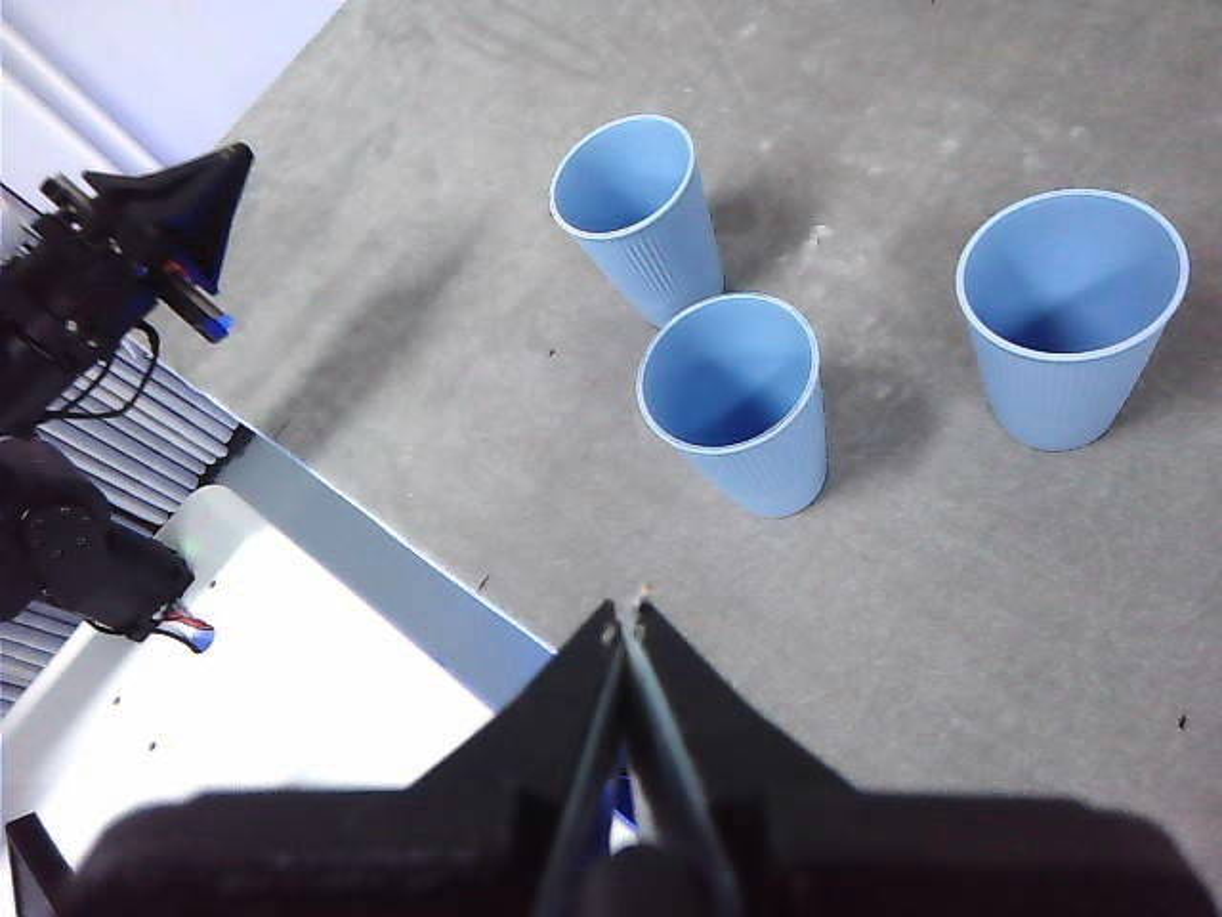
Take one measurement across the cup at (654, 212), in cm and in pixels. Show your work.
Actual size ~ 7.0 cm
Edges: (585, 252), (701, 186)
Size in the image = sqrt((701 - 585)**2 + (252 - 186)**2) = 133 px
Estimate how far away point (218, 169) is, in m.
0.470
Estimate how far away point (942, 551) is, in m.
0.420
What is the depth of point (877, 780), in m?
0.385
